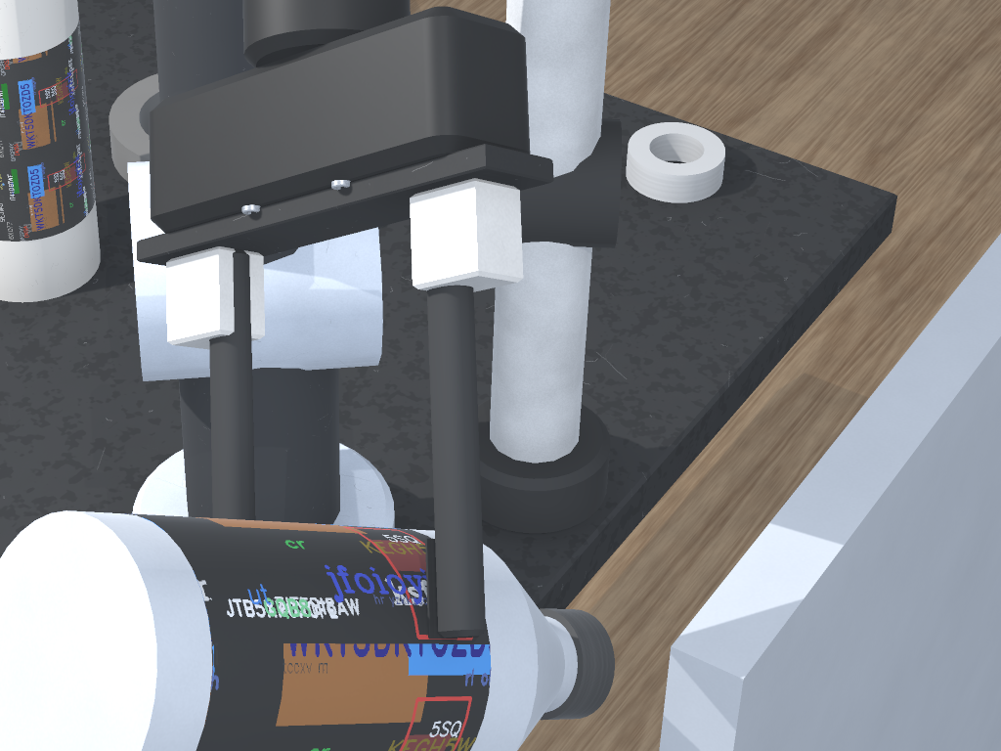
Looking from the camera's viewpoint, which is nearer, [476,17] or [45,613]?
[45,613]

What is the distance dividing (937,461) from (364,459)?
47.7 centimetres

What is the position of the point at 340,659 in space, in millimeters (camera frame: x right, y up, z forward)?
(-36, -65, 528)

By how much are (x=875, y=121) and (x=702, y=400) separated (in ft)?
6.180

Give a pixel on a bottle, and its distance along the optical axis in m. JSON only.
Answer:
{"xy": [270, 642], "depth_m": 0.513}

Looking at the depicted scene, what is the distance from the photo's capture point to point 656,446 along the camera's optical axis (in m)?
1.164

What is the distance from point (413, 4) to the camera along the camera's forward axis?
10.513 ft

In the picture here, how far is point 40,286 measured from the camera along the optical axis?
1.235 metres

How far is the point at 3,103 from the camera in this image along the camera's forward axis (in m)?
1.162

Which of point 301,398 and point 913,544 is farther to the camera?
point 301,398

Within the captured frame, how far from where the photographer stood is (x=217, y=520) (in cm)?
53.9

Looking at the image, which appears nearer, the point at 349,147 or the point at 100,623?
the point at 100,623

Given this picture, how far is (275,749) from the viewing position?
518 millimetres

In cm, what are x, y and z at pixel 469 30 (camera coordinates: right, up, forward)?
(-0.7, 8.3, 55.3)

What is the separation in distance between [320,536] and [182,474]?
541 mm

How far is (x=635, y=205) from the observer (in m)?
1.331

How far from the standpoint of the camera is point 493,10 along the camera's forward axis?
10.495 ft

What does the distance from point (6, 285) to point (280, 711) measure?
2.490 ft
